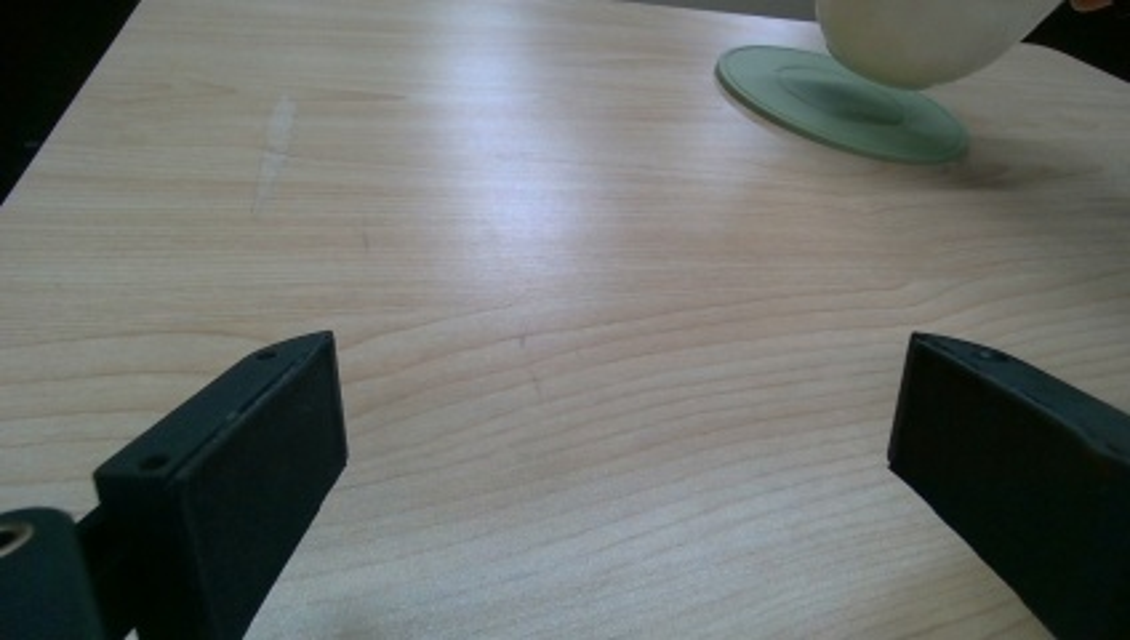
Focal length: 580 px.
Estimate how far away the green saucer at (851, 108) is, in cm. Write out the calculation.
True size ≈ 15.8 cm
Edge pixels: (722, 56), (963, 156)
Size in the image = √((963 − 722)² + (156 − 56)²) = 261 px
Depth = focal length × true size ÷ size in the image = 580 × 15.8 ÷ 261 = 35.1 cm
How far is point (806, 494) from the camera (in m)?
0.152
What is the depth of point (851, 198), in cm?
27.8
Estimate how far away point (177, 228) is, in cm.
18.4
